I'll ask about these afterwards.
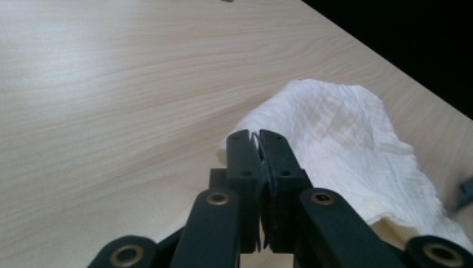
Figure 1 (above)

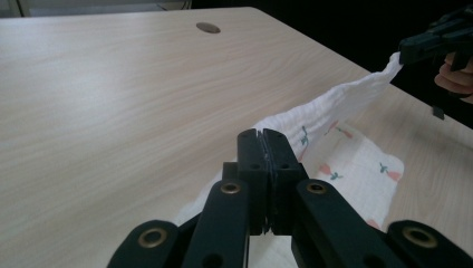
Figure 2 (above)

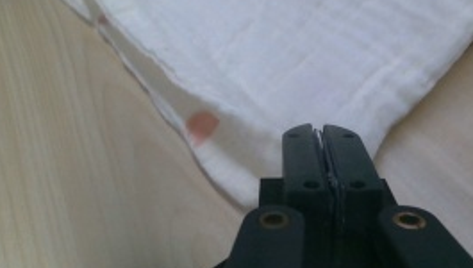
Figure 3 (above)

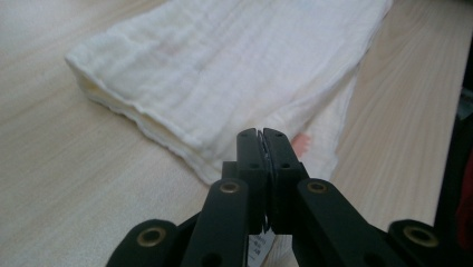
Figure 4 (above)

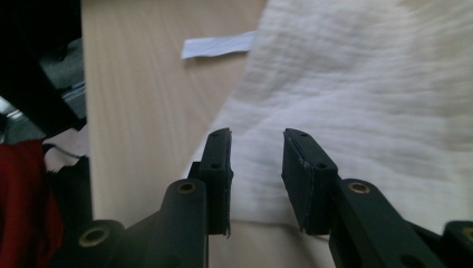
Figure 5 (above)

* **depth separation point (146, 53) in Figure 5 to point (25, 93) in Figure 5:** 163 millimeters
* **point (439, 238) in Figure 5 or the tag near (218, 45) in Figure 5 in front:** Point (439, 238) in Figure 5
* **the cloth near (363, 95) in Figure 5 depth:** 148 millimeters
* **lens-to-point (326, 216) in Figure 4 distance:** 57 millimeters
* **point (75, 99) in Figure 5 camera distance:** 1271 millimeters
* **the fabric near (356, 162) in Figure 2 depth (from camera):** 301 millimeters
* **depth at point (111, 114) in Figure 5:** 178 millimeters
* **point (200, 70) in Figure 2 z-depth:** 358 millimeters
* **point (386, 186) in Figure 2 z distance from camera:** 285 millimeters
